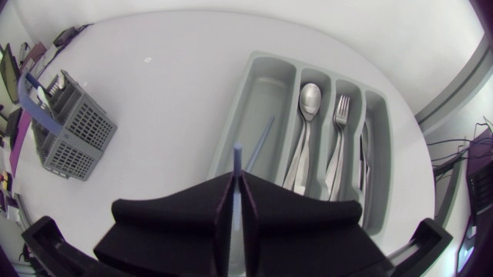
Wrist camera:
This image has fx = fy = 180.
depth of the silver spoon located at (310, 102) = 28.7 centimetres
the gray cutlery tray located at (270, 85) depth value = 32.5 centimetres
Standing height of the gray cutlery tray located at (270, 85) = 5.8 centimetres
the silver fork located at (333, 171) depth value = 25.0 centimetres
